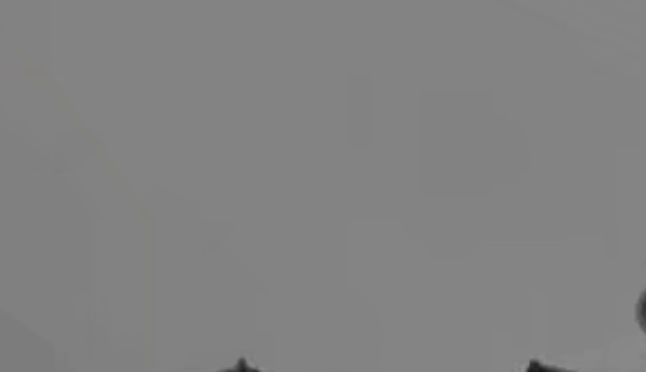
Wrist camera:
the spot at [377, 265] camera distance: 64.2 cm
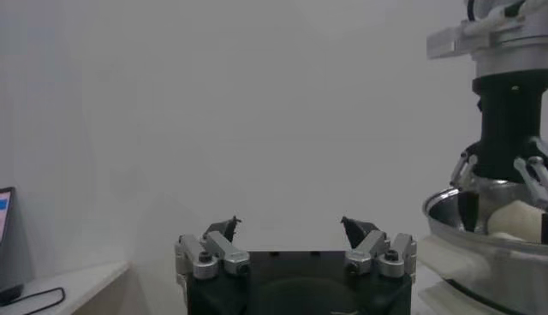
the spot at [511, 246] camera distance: 24.1 cm
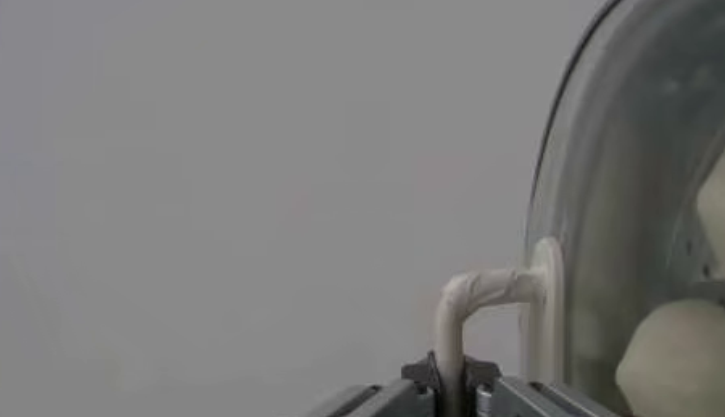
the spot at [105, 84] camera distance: 48.4 cm
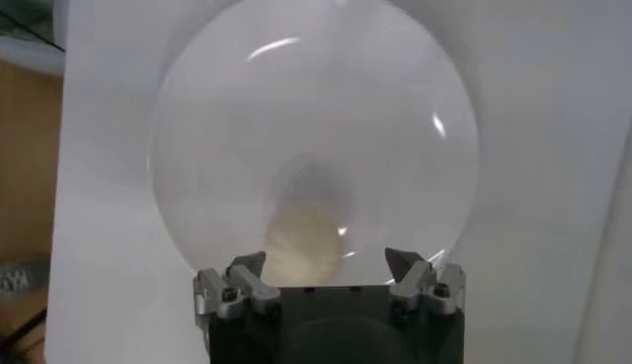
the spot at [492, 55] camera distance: 34.5 cm
